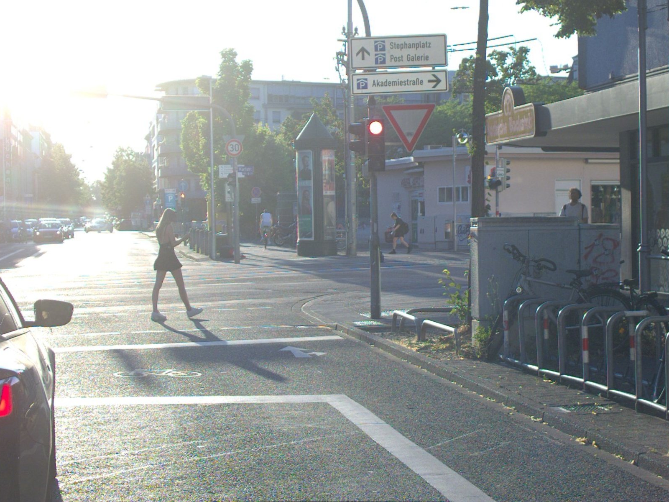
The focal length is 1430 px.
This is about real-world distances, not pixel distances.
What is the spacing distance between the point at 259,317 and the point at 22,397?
18402 mm

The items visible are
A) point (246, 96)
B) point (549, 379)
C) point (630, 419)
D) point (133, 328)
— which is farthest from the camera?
point (246, 96)

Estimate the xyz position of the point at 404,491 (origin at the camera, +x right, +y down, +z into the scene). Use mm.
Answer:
(409, 1395, 8373)

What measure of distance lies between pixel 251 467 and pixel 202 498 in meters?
1.14

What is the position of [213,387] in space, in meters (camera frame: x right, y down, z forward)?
(-1.13, 1.28, 13.46)

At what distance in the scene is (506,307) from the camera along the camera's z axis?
15.3 m

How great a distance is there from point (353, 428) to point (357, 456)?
135 cm

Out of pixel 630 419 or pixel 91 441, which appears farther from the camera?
pixel 630 419

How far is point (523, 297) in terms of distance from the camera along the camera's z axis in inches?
587

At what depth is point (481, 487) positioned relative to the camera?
849 cm

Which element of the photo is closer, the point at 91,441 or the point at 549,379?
the point at 91,441

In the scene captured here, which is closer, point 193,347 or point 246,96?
point 193,347

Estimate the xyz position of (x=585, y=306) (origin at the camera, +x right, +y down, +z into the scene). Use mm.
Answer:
(2332, 513, 13331)

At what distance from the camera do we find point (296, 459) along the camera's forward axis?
947 centimetres

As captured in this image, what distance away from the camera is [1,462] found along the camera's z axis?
474 centimetres

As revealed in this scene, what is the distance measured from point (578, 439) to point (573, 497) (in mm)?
2344

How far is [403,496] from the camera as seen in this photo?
8.19m

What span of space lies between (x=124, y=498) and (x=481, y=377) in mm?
6175

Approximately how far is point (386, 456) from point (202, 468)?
1.29m

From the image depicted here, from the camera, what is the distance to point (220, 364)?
616 inches

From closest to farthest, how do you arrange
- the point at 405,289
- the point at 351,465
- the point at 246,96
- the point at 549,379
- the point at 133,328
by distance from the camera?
the point at 351,465
the point at 549,379
the point at 133,328
the point at 405,289
the point at 246,96

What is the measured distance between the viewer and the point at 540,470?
30.1 ft

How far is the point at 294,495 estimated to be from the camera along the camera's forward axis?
8125mm
